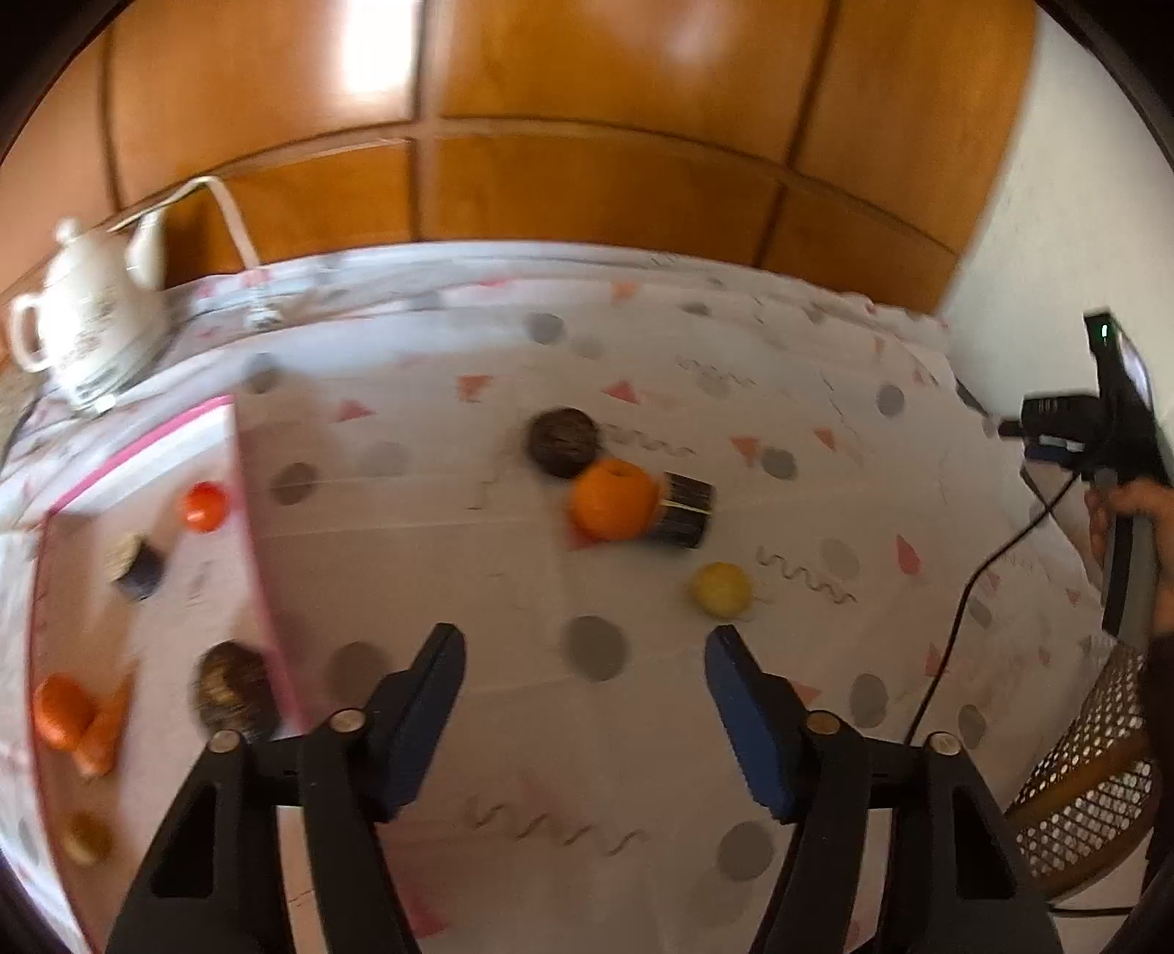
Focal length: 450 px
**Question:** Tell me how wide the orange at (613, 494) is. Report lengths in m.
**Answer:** 0.041 meters.

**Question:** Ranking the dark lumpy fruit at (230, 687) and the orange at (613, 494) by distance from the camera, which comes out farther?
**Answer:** The orange.

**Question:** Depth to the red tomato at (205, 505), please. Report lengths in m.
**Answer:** 0.175 meters.

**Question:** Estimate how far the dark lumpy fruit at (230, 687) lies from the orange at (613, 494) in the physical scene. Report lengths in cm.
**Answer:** 18.8 centimeters.

